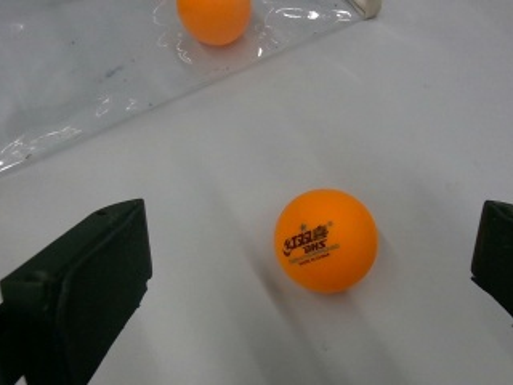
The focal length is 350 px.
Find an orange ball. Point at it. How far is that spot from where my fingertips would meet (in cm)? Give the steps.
Where the fingertips would meet: at (309, 212), depth: about 11.2 cm
Orange ball: at (326, 228), depth: about 11.8 cm
Ahead = object depth - fingertip depth = 11.8 - 11.2 = 0.6 cm
Right of the fingertips: about 0.6 cm
Down from the fingertips: about 0.6 cm
Straight-line distance = sqrt(ahead^2 + right^2 + down^2) = sqrt(0.6^2 + 0.6^2 + 0.6^2) = 1.0 cm
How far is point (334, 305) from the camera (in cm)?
14.4
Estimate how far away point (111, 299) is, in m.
0.069
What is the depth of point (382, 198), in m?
0.165
